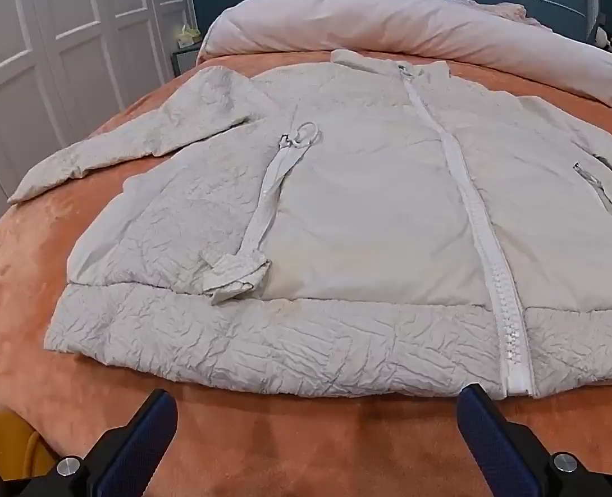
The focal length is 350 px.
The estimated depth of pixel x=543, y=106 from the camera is 16 inches.
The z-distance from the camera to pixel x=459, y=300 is 6 inches.
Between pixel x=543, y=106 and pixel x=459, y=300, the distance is 18 inches.
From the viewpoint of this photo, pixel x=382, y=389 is 6 inches away.
